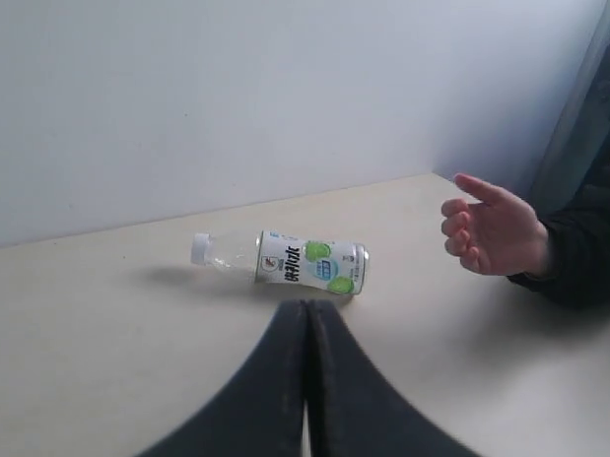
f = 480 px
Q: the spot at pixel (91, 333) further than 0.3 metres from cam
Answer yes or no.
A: yes
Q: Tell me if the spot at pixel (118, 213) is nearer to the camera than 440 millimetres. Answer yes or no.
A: no
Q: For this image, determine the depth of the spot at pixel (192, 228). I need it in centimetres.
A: 73.9 centimetres
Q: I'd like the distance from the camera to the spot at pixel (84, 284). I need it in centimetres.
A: 58.3 centimetres
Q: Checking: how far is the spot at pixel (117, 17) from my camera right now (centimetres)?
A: 56.0 centimetres
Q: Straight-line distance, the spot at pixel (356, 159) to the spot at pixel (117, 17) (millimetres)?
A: 499 millimetres
